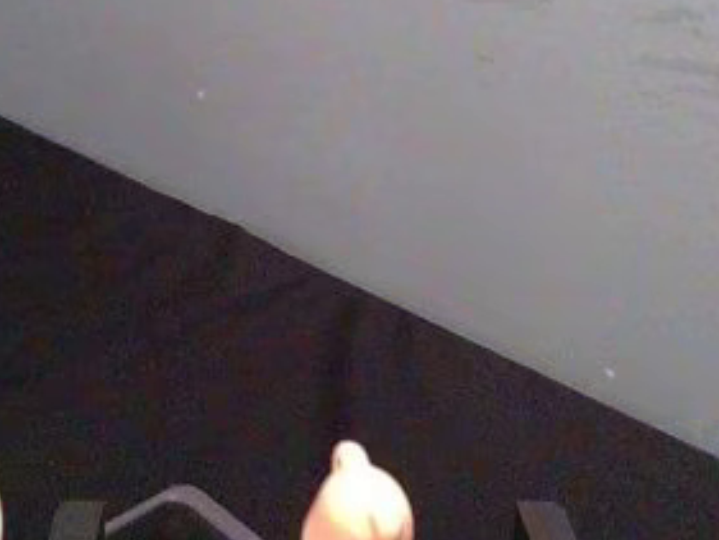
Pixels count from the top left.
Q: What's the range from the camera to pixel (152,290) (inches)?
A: The depth is 21 in.
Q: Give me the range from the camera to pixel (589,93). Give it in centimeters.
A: Looks like 44 cm.
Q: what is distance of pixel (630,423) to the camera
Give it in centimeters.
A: That's 45 cm.
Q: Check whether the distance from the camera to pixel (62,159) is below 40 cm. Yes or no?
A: no
